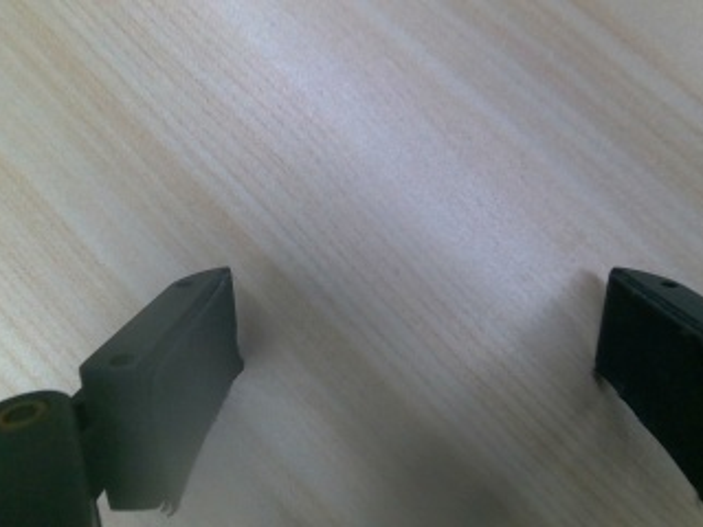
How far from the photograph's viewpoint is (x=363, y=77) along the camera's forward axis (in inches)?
4.29

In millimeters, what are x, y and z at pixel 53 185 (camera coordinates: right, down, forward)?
(-68, -18, 112)

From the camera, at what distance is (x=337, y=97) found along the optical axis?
10.9 cm

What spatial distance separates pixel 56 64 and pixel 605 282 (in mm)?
135

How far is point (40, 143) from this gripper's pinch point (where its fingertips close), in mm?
92

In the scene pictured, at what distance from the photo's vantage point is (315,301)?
0.351ft

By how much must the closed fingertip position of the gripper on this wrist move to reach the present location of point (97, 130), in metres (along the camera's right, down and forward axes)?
(-0.073, -0.037, 0.000)

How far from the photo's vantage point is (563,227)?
0.104m

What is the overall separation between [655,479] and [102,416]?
0.358ft

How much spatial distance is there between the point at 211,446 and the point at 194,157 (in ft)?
0.214

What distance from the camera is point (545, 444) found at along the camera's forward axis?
102mm

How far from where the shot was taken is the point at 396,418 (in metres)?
0.105

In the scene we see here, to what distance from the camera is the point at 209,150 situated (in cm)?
11.0

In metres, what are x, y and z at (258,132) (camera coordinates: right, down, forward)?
(-0.021, -0.030, 0.110)

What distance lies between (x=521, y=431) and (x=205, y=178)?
9.0cm

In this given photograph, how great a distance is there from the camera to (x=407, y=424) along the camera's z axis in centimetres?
10.4

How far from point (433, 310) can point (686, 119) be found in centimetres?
7.2

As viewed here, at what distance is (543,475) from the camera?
4.03 inches

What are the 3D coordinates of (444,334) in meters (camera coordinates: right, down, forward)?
(0.021, 0.016, 0.105)

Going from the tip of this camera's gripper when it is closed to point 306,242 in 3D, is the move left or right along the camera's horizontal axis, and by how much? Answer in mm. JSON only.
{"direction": "left", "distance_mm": 24}

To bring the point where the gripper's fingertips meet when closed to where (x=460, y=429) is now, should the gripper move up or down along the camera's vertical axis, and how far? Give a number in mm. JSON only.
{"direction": "down", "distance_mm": 30}

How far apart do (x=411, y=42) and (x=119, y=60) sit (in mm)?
68
